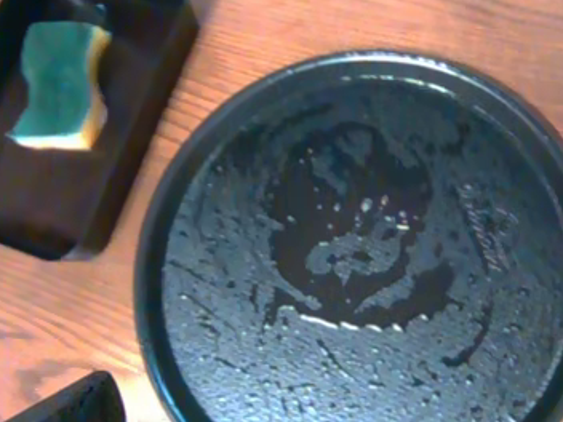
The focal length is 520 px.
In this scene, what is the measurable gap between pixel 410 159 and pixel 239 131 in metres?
0.15

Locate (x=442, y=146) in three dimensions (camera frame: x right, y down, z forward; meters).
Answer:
(0.133, -0.054, 0.415)

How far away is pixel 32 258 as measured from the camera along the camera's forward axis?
498 mm

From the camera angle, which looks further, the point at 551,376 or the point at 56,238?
the point at 56,238

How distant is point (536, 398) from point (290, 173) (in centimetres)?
26.0

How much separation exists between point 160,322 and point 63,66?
0.818ft

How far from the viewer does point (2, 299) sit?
19.51 inches

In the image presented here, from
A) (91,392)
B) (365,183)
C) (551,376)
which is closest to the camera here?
(91,392)

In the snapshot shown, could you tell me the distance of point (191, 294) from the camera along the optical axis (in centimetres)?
44.3

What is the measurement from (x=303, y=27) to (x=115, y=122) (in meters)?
0.19

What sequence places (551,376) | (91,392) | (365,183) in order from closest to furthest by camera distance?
(91,392), (551,376), (365,183)

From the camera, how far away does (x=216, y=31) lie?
0.51 metres

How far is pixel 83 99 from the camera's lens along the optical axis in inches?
19.28

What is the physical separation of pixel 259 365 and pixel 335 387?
0.203 feet

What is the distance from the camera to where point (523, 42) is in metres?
0.42

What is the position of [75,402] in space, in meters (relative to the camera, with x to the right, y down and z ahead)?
(-0.032, 0.031, 0.089)

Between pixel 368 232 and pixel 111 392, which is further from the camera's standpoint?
pixel 368 232

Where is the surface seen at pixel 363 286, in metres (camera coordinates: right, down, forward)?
(0.066, 0.060, 0.405)

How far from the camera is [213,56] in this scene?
0.50 metres

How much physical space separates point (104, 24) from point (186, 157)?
0.18 metres

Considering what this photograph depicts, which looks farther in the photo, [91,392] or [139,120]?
[139,120]

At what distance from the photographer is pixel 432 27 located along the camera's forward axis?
0.45 metres

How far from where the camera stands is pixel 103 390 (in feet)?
0.32
